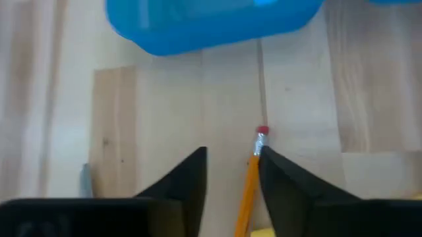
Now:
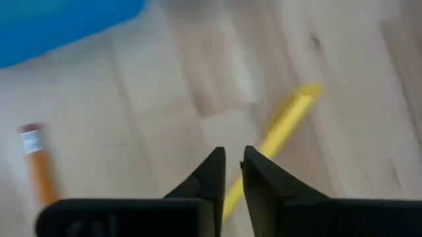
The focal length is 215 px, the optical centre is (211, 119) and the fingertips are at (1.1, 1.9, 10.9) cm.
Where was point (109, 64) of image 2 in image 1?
[262, 71]
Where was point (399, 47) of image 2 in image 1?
out of view
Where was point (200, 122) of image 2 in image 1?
[341, 155]
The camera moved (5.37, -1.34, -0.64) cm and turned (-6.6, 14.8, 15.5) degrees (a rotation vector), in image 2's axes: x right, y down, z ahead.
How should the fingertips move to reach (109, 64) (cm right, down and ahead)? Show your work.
Same point in image 1: (262, 71)
Lens distortion: small
With the camera's turn undone = (262, 71) rotated by (6.6, -14.8, -15.5) degrees = (189, 41)
Shift in x = 189 − 109 = 80 px
Pixels from centre = 189 − 211 = -22 px
Depth = (focal length × move right − pixels from centre × move ahead) / shift = (215 × 5.37 − (-22) × (-0.64)) / 80 = (1154.55 − 14.08) / 80 = 1140.47 / 80 = 14.3 cm
Right of the camera ≈ -6.9 cm
Down from the camera ≈ -3.7 cm
Offset = (right, down, depth) − fingertips = (-6.9, -3.7, 14.3) − (1.1, 1.9, 10.9) = (-8.0, -5.6, 3.4) cm
Between the fingers? no
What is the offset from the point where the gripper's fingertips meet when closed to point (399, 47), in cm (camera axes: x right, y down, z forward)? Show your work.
Same point in image 1: out of view, so can't triangulate
Depth ≈ 16.4 cm
Right of the camera ≈ 14.6 cm
Down from the camera ≈ -5.6 cm
Offset = (right, down, depth) − fingertips = (14.6, -5.6, 16.4) − (1.1, 1.9, 10.9) = (13.5, -7.5, 5.5) cm
Between the fingers? no
